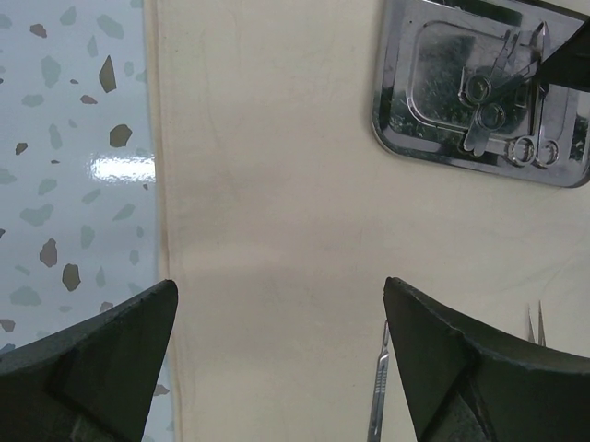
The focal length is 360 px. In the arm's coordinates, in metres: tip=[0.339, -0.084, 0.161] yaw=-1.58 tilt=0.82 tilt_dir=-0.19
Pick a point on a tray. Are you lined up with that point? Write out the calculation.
Tray: at (396, 110)
Going straight down, the gripper lands at: (254, 247)
Offset right in the image ≈ 0.123 m
Offset up in the image ≈ 0.117 m
Image right, in the arm's axes = (cos(yaw), sin(yaw)) = (cos(-1.58), sin(-1.58)) = (-0.009, -1.000)
Image up, in the arm's axes = (-sin(yaw), cos(yaw)) = (1.000, -0.009)
Move = offset right × image right + offset up × image up = 0.123 × (-0.009, -1.000) + 0.117 × (1.000, -0.009) = (0.116, -0.124) m
Target = tip + move = (0.339, -0.084) + (0.116, -0.124) = (0.455, -0.208) m
Distance to move = √(0.116² + (-0.124)²) = 0.170 m
Lined up (within 0.02 m)? 0.170 ≥ 0.02, so no
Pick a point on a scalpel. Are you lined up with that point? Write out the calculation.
Scalpel: at (378, 396)
Going straight down, the gripper lands at: (254, 247)
Offset right in the image ≈ 0.112 m
Offset up in the image ≈ -0.138 m
Image right, in the arm's axes = (cos(yaw), sin(yaw)) = (cos(-1.58), sin(-1.58)) = (-0.009, -1.000)
Image up, in the arm's axes = (-sin(yaw), cos(yaw)) = (1.000, -0.009)
Move = offset right × image right + offset up × image up = 0.112 × (-0.009, -1.000) + (-0.138) × (1.000, -0.009) = (-0.139, -0.111) m
Target = tip + move = (0.339, -0.084) + (-0.139, -0.111) = (0.200, -0.195) m
Distance to move = √((-0.139)² + (-0.111)²) = 0.178 m
Lined up (within 0.02 m)? 0.178 ≥ 0.02, so no
